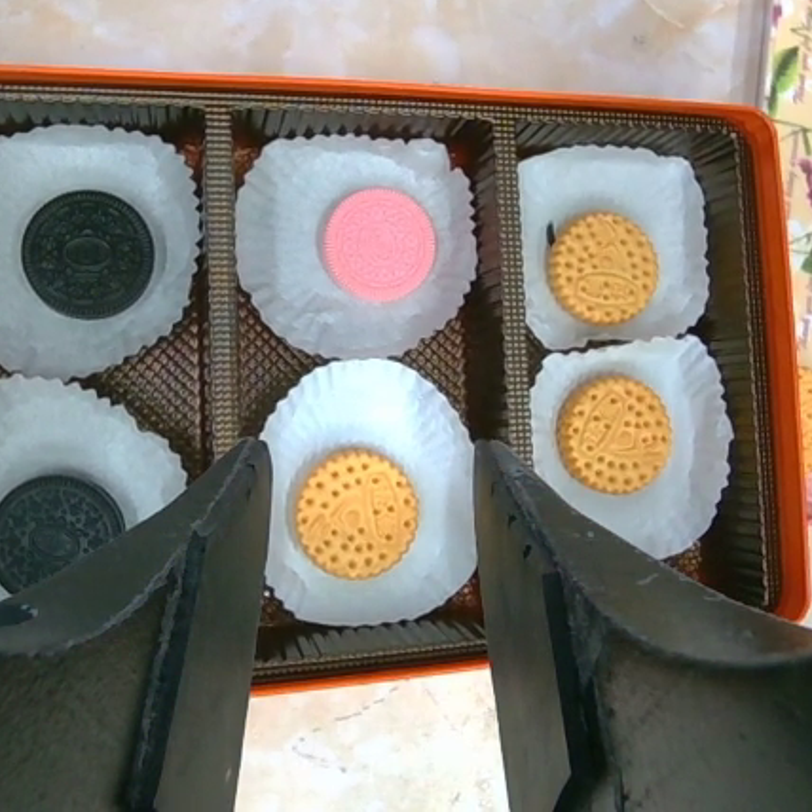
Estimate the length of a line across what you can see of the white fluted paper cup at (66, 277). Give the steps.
Physical size ≈ 9.0 cm
Edge pixels: (66, 126), (66, 380)
Size in pixels = 380 - 126 = 254 px
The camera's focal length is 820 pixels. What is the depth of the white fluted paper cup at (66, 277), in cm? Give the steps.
Distance from the camera = focal length · physical size / size in pixels = 820 · 9.0 / 254 = 29.1 cm
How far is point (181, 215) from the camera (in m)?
0.294
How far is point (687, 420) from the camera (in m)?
0.344
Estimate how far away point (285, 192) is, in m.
0.311
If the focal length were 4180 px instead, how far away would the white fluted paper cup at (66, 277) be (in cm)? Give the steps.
Distance from the camera = focal length · physical size / size in pixels = 4180 · 9.0 / 254 = 148.1 cm
